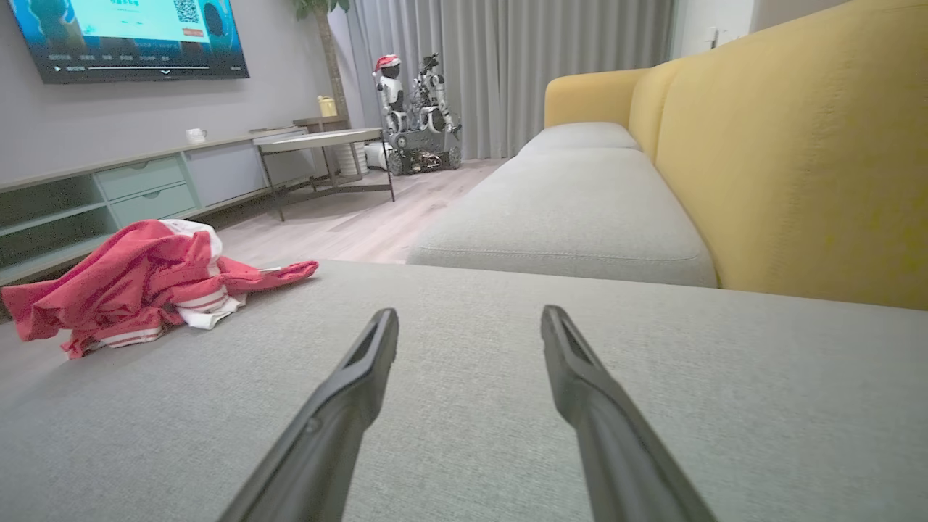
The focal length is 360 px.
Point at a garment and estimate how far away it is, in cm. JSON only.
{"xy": [138, 286], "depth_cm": 39.0}
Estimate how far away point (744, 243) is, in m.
0.530
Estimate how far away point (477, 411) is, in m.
0.257
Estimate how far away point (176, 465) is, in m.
0.251
